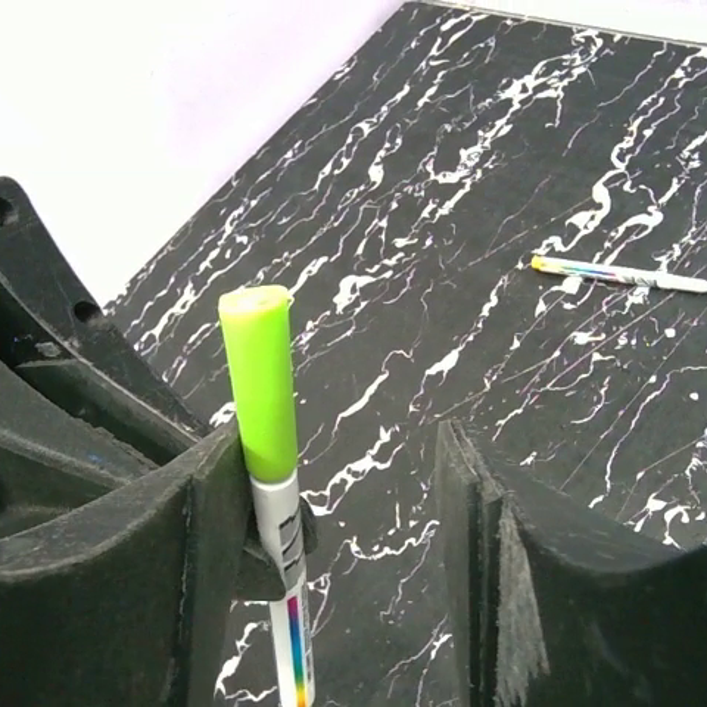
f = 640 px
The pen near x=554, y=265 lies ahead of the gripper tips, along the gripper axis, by 27 cm.
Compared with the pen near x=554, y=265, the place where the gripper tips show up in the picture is lower.
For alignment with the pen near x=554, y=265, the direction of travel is right.
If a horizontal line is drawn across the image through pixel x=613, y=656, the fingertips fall above it.
